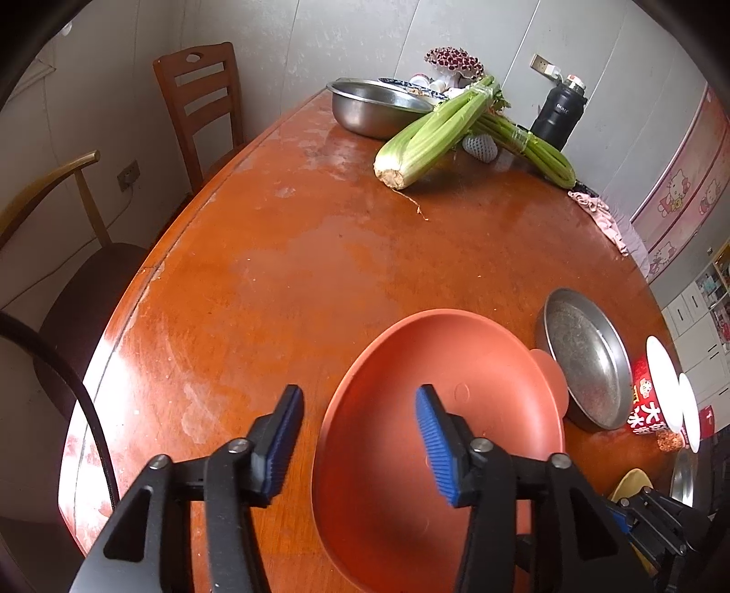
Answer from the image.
1. Would point 419,187 be farther from the viewpoint than the counter at 297,273?
yes
2. Which is farther away in this picture, point 346,445 or point 304,207?
point 304,207
3. how far away is point 331,88 from the camera in this shot
Report lengths in m. A rough figure will do.
0.29 meters
4. Would point 240,142 be farther from the viewpoint than point 137,440?
yes
5. Depth estimate for point 289,336, please. Report lengths in m. A rough figure will do.
0.16 meters
6. need distance the counter at 297,273 to point 240,142
Report lengths in m. A rough figure will do.
1.08 meters
7. How far apart are point 304,207 and point 331,88 in real space, point to point (m)? A rough figure will do.
0.24 meters
